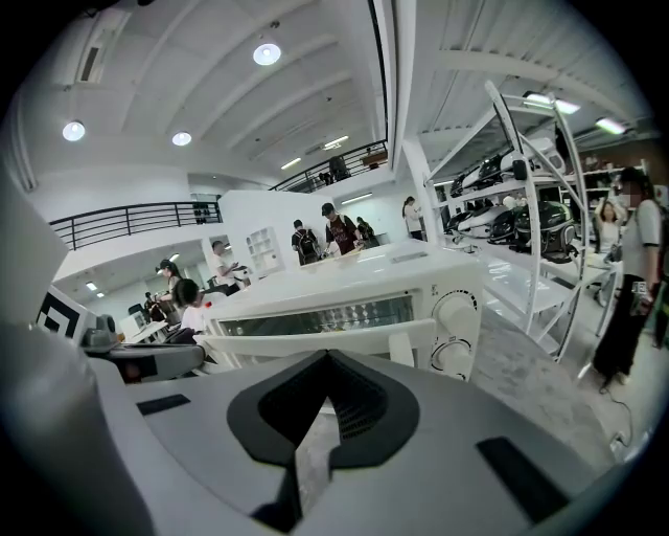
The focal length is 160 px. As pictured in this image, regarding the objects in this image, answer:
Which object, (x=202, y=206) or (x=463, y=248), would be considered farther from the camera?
(x=202, y=206)

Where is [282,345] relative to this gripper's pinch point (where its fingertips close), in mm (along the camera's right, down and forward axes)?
(-38, 19, 30)

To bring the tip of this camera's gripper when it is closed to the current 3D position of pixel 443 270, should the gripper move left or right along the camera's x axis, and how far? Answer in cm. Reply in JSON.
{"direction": "right", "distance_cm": 11.8}

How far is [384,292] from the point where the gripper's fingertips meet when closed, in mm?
84

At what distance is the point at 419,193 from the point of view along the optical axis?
229.3cm

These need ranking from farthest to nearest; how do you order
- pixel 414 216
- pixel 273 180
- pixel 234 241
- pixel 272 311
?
1. pixel 273 180
2. pixel 234 241
3. pixel 414 216
4. pixel 272 311

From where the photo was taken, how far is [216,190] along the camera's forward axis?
4.252 meters

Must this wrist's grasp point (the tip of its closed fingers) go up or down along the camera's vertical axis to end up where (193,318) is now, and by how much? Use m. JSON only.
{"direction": "down", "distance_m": 0.360}

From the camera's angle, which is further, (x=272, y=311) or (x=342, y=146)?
(x=342, y=146)

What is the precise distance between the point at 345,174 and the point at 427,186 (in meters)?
3.248

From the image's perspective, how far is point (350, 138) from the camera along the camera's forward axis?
174.71 inches

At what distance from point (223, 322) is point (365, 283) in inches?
10.53

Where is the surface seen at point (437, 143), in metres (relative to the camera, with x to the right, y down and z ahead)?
(2.399, -2.834, 2.549)

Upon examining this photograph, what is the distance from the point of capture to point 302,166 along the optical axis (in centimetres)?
505.7

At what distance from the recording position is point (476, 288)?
0.127 meters

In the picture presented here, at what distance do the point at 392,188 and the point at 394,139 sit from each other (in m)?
2.160

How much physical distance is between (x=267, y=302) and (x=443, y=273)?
208mm

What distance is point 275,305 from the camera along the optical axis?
191 mm

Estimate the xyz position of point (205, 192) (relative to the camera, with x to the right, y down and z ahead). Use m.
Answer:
(-4.002, -2.486, 3.909)

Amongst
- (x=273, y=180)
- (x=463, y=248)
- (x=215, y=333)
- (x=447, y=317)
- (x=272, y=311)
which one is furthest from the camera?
(x=273, y=180)

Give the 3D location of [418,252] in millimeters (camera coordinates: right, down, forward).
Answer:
(130, -25, 213)

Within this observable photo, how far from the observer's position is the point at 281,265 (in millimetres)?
3960

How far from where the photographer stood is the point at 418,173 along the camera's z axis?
2186mm

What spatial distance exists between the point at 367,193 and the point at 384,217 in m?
0.968

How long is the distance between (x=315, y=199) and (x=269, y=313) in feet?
12.724

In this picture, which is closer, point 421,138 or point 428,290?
point 428,290

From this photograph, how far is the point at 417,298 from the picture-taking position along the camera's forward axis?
152mm
